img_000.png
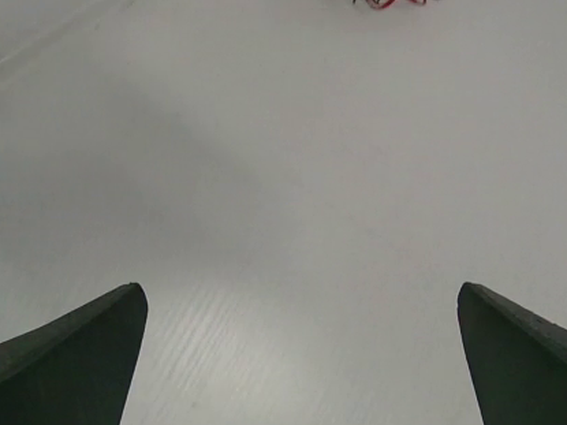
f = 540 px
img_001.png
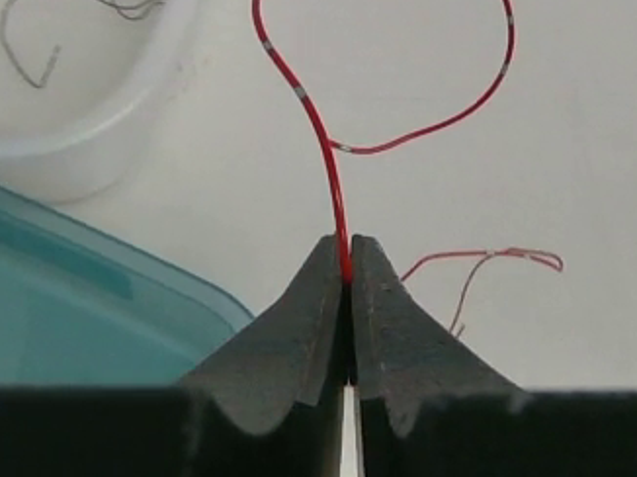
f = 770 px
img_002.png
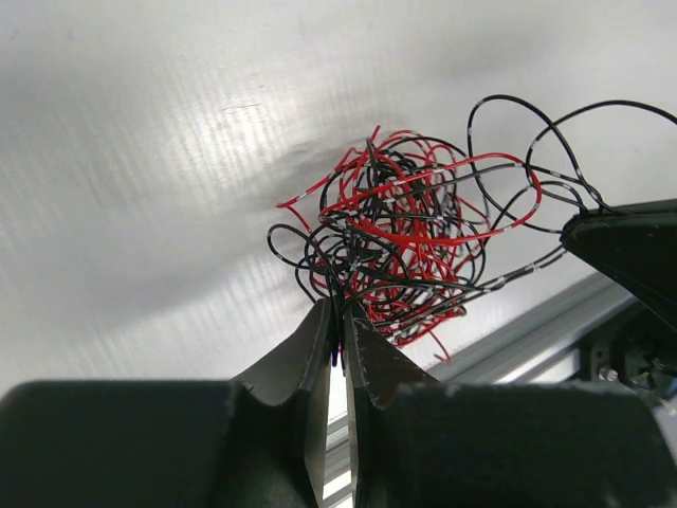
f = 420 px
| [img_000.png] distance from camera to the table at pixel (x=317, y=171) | 32.9 cm. |
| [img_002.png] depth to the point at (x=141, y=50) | 15.1 cm. |
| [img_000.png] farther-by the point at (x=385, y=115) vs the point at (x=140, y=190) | 5.1 cm. |
